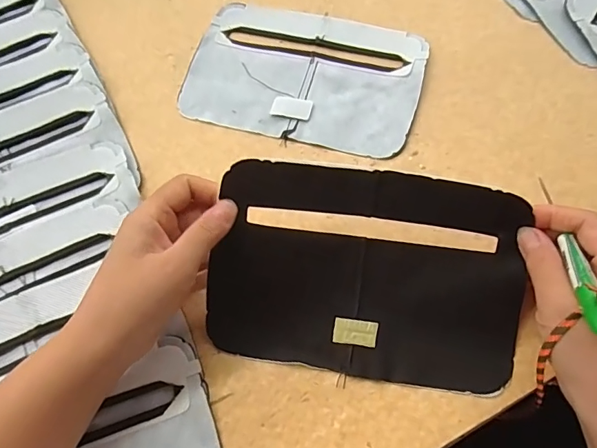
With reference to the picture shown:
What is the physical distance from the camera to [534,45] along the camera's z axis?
37.6 centimetres

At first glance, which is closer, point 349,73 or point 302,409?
point 302,409

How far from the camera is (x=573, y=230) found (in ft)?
0.851

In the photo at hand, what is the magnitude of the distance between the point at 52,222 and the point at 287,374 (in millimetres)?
206

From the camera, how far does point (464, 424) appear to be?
269mm

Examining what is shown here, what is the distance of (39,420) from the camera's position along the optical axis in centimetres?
24.1

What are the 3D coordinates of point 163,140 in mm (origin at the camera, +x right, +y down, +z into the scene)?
(-109, -67, 377)

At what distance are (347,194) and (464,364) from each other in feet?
0.417

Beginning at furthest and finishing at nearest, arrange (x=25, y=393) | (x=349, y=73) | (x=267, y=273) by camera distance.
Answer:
(x=349, y=73), (x=267, y=273), (x=25, y=393)

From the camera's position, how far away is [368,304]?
0.297m

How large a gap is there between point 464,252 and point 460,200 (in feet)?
0.109

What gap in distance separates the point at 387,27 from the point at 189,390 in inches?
13.01

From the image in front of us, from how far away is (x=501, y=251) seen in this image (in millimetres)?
283

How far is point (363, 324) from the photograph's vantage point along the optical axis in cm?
29.5

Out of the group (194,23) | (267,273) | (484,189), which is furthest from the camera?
(194,23)

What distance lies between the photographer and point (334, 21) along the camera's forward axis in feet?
1.343

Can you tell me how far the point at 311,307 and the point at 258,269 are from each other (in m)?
0.042

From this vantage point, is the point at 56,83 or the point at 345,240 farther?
the point at 56,83

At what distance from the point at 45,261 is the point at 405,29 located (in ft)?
1.123

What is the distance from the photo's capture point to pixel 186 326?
0.312 m

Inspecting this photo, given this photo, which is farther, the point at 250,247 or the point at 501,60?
the point at 501,60

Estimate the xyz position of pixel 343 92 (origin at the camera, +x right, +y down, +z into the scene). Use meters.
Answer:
(0.037, -0.107, 0.376)

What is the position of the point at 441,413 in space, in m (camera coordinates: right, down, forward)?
(0.086, 0.113, 0.273)
